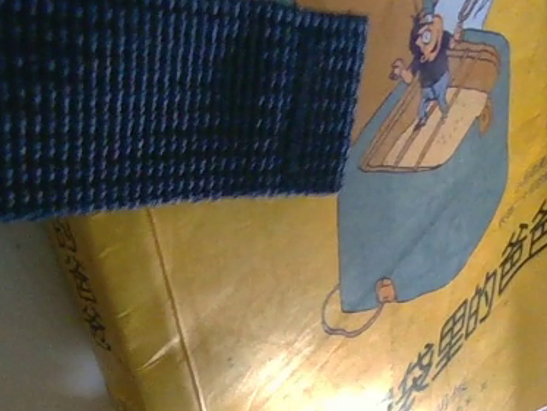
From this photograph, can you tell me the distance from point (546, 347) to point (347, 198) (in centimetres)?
12.1

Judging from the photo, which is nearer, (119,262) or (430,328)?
(119,262)

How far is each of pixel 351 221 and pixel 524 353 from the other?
0.106 m

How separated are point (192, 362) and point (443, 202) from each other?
6.5cm

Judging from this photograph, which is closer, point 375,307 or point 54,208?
point 54,208

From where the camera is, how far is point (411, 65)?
0.331 ft

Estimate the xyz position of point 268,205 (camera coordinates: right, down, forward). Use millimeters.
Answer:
(-1, 0, 87)

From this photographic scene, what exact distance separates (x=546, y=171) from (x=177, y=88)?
0.382 ft

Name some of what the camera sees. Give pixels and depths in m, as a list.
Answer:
- yellow book [309, 389]: 0.107 m

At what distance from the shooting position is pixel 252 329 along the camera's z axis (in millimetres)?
92

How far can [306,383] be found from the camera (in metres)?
0.106

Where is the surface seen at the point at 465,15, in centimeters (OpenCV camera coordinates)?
(3.5, -3.4, 10.7)

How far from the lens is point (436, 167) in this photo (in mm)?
116

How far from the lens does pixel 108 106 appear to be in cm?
6.4

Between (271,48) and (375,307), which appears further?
(375,307)

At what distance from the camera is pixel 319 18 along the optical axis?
0.074 meters

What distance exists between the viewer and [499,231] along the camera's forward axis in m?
0.145

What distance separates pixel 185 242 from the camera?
7.9cm
